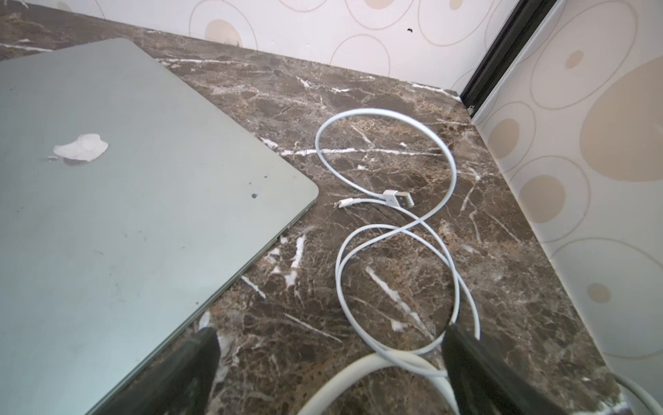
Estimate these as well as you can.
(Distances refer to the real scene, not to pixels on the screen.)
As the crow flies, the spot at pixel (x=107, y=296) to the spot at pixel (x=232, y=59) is 0.30 metres.
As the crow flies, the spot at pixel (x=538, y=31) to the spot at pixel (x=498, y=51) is 0.05 metres.
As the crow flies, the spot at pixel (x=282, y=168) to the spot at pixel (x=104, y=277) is 0.13 metres.
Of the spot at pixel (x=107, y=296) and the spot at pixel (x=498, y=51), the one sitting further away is the spot at pixel (x=498, y=51).
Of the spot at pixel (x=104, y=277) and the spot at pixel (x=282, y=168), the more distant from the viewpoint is the spot at pixel (x=282, y=168).
